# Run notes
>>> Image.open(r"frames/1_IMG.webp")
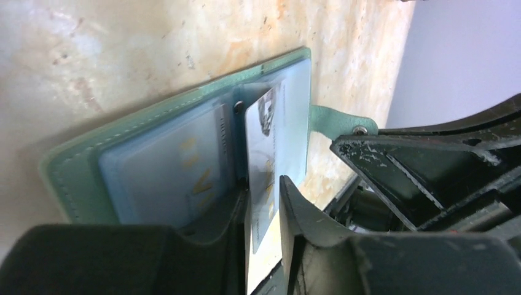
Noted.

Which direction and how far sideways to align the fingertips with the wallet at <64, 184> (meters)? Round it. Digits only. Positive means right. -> -0.05
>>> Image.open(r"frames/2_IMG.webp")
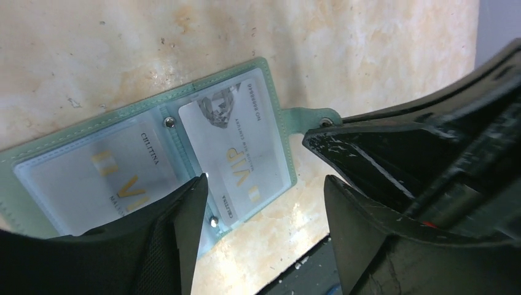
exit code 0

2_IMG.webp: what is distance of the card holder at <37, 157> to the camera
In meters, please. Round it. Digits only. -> 0.12
